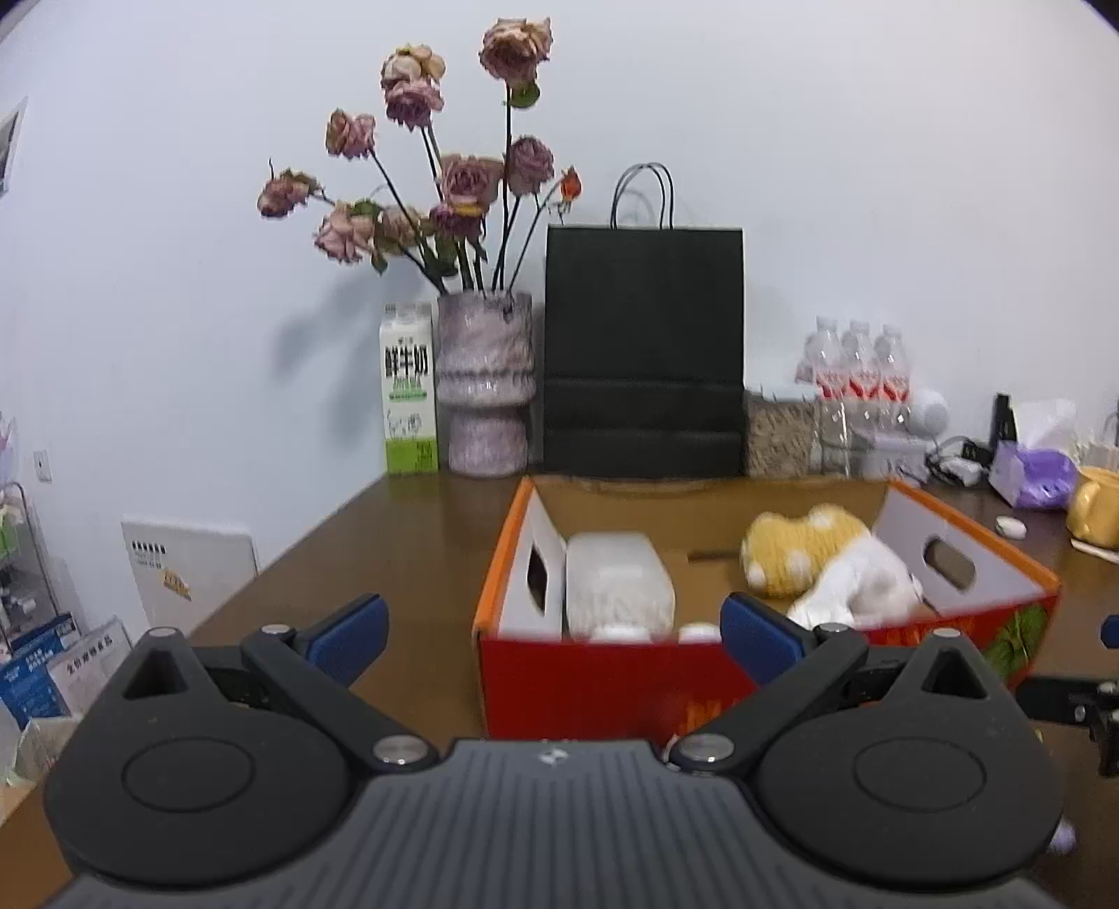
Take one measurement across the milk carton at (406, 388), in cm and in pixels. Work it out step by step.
Physical span ≈ 7.3 cm
Edge pixels: (381, 389), (434, 387)
Span in pixels = sqrt((434 - 381)^2 + (389 - 387)^2) = 53 px
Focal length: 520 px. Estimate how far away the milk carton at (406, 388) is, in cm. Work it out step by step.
Distance = focal length * physical span / span in pixels = 520 * 7.3 / 53 = 71.6 cm
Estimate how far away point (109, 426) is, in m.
0.85
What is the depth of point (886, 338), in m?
0.69
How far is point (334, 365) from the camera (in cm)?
78.3
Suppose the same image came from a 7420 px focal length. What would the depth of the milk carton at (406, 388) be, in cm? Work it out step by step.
Distance = focal length * physical span / span in pixels = 7420 * 7.3 / 53 = 1022.0 cm
